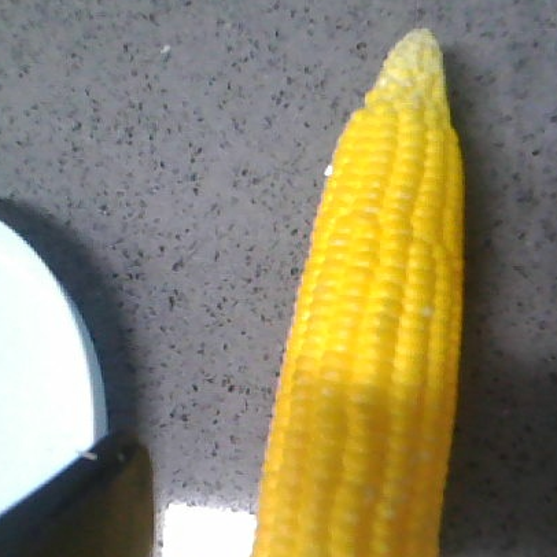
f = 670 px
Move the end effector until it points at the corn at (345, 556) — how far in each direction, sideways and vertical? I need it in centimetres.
0.5 centimetres to the left, then 4.1 centimetres down
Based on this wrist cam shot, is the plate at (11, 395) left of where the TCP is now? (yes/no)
yes
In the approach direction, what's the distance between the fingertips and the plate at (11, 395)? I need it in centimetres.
11.1 centimetres
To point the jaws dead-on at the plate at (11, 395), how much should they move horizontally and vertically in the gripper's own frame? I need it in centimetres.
12.3 centimetres to the left, then 4.7 centimetres down
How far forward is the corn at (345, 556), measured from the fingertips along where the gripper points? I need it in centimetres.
2.7 centimetres
